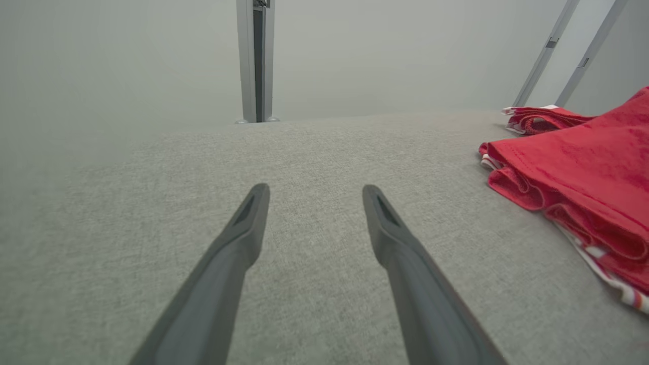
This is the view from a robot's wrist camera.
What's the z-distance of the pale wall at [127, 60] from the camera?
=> It's roughly 42.2 centimetres from the lens.
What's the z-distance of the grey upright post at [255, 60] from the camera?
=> It's roughly 53.0 centimetres from the lens.
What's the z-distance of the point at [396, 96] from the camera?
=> It's roughly 72.4 centimetres from the lens.
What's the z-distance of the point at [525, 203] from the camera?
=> It's roughly 19.3 centimetres from the lens.
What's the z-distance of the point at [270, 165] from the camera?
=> It's roughly 20.3 centimetres from the lens.
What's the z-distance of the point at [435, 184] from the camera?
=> It's roughly 20.3 centimetres from the lens.
